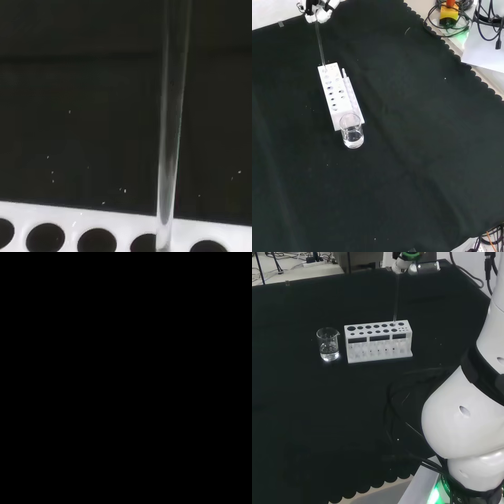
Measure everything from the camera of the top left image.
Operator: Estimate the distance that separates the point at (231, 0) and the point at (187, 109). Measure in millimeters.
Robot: I get 166 millimeters.
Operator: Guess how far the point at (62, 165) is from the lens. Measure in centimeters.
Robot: The camera is 44.7 centimeters from the point at (62, 165).
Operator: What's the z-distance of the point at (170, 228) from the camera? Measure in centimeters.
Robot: 29.3 centimeters, roughly.
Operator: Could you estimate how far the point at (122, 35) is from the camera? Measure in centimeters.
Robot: Roughly 55.1 centimeters.
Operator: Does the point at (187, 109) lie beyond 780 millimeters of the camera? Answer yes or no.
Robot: No.
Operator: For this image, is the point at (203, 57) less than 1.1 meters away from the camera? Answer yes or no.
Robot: Yes.
